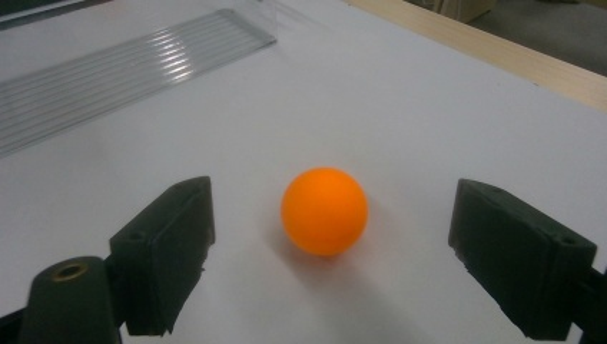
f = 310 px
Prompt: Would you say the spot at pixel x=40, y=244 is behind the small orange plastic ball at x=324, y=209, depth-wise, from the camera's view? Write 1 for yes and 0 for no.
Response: 1

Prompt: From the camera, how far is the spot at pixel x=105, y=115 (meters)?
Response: 0.226 meters

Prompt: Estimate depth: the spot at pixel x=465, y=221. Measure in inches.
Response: 3.5 inches

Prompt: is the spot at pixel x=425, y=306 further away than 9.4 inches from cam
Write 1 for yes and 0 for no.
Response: 0

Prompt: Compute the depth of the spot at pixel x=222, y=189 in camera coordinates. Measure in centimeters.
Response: 18.3 centimeters

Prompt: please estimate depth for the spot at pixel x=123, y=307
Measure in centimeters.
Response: 6.4 centimeters

